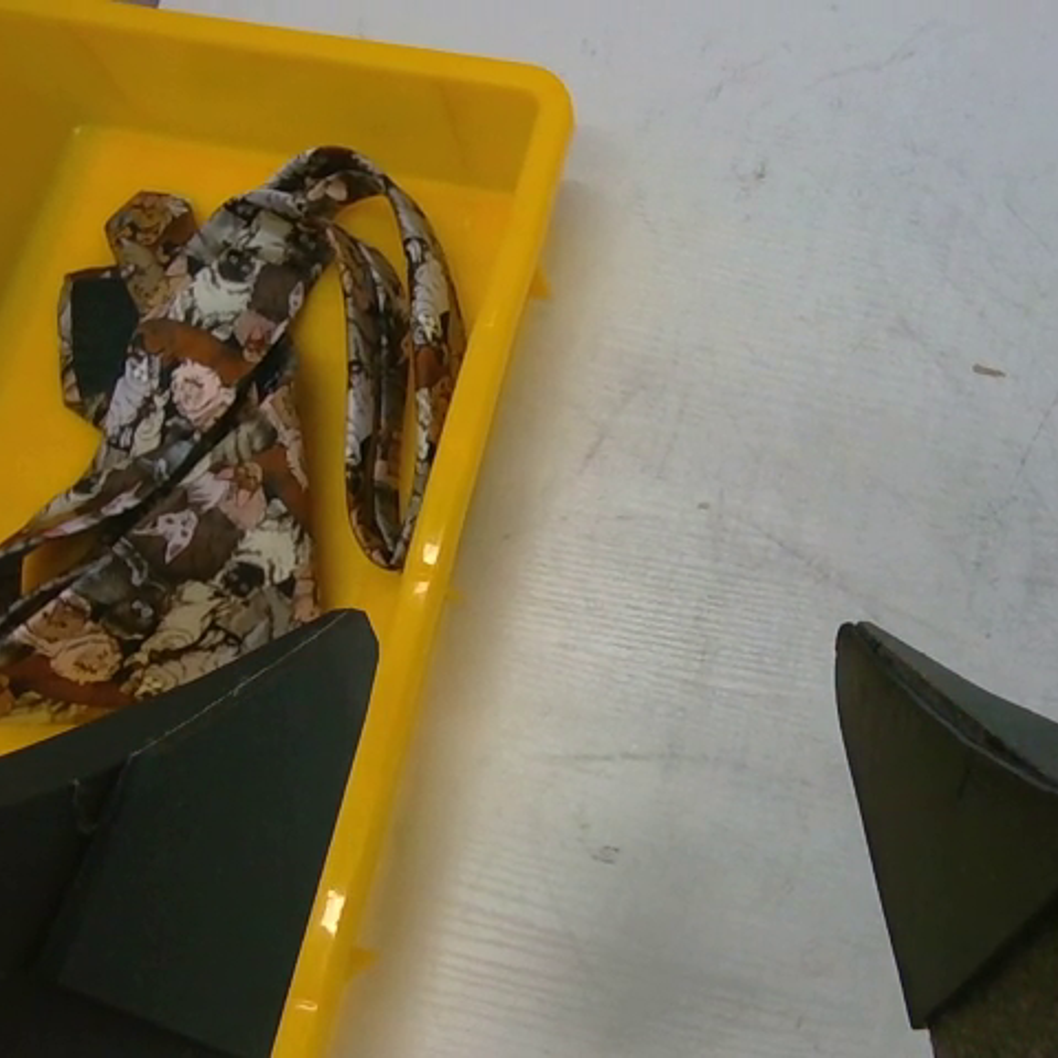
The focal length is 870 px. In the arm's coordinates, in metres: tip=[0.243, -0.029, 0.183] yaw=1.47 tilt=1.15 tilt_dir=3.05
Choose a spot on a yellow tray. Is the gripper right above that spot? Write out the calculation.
Yellow tray: at (69, 104)
Spot straight below the gripper: (635, 709)
Gap right in the picture ≈ -0.241 m
Gap up in the picture ≈ 0.247 m
Picture right, in the arm's axes = (cos(yaw), sin(yaw)) = (cos(1.47), sin(1.47)) = (0.101, 0.995)
Picture up, in the arm's axes = (-sin(yaw), cos(yaw)) = (-0.995, 0.101)
Move = gap right × picture right + gap up × picture up = -0.241 × (0.101, 0.995) + 0.247 × (-0.995, 0.101) = (-0.270, -0.215) m
Goal = tip + move = (0.243, -0.029) + (-0.270, -0.215) = (-0.027, -0.244) m
Distance to move = √((-0.270)² + (-0.215)²) = 0.345 m
Lined up (within 0.02 m)? 0.345 ≥ 0.02, so no
